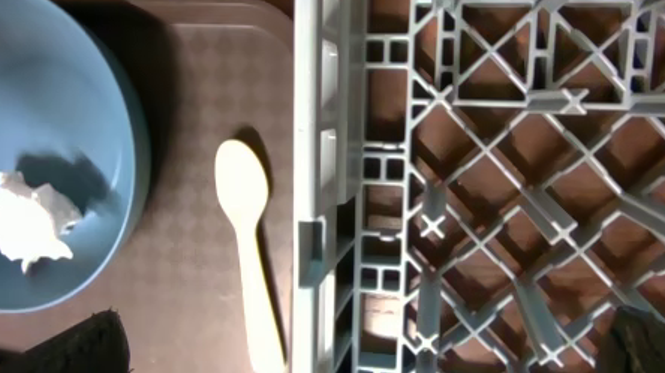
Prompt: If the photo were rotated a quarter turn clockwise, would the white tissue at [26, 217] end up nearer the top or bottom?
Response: Top

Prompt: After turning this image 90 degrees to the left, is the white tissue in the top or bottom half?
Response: Bottom

